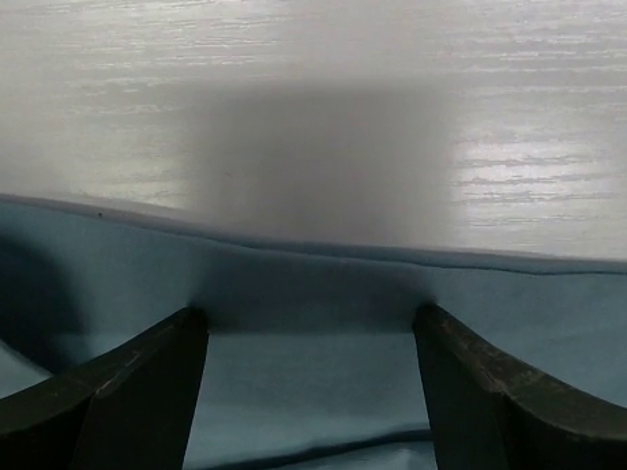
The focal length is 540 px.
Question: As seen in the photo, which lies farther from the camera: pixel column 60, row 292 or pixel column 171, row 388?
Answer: pixel column 60, row 292

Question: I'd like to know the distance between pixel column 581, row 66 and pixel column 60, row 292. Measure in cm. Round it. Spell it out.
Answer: thirteen centimetres

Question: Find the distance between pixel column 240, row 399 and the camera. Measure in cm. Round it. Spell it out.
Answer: fifteen centimetres

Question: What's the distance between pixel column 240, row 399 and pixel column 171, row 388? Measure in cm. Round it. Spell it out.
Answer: four centimetres

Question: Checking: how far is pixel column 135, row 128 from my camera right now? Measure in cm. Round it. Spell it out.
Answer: twelve centimetres

